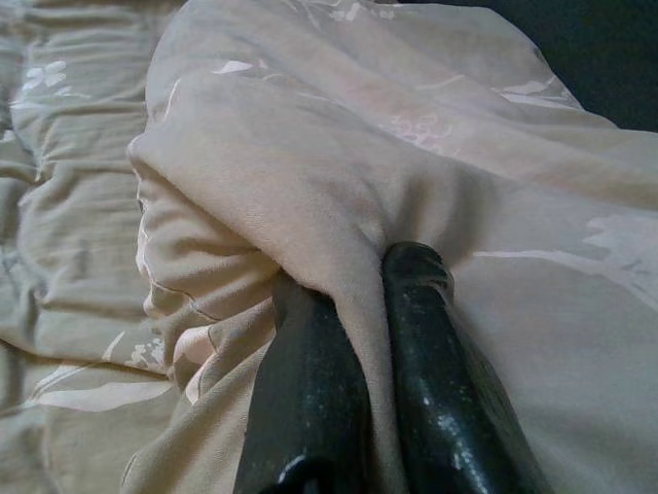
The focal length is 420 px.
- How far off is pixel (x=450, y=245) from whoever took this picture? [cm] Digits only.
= 11.6
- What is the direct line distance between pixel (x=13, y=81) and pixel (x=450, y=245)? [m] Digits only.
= 0.485
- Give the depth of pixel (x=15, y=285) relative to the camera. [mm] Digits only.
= 306
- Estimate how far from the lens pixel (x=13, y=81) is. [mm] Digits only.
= 405
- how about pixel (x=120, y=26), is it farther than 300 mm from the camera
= yes
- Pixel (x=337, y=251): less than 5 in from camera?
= yes
